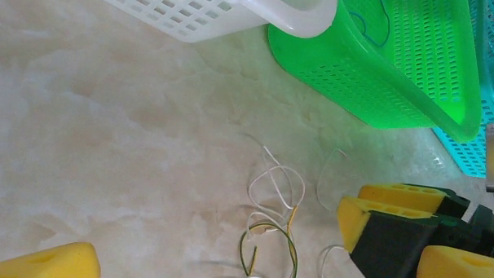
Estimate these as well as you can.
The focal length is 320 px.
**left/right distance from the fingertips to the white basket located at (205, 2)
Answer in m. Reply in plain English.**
Just about 0.027 m to the left.

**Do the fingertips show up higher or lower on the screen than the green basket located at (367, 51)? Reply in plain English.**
In the picture, the fingertips appear lower than the green basket located at (367, 51).

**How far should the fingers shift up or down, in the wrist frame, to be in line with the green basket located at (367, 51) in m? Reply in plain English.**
About 0.034 m up.

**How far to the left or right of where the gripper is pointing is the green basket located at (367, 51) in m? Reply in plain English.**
For the green basket located at (367, 51): 0.072 m to the right.

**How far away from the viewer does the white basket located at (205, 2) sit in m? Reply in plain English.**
The depth is 0.164 m.

